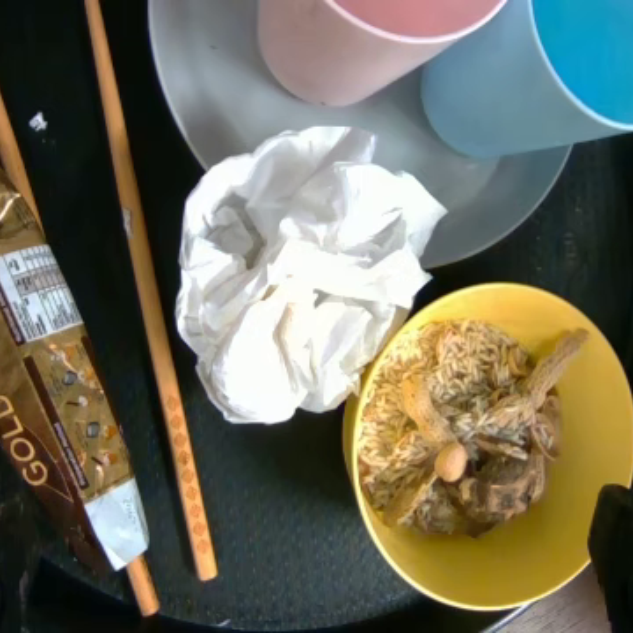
Question: Scanning the photo from its left edge to its right, does the centre come before or after the small pale blue cup at <533, 72>?
Answer: before

Question: If I push the small pale blue cup at <533, 72> from its right side, will it move toward the centre or away from the centre of the photo?
Answer: toward the centre

Question: Going from the bottom of the image toward the top, which do you get to later: the white tissue or the pink cup at <341, 46>?
Answer: the pink cup

Question: If the items were listed from top to bottom as they appear in the image, would the pink cup at <341, 46> come after the white tissue?
Answer: no

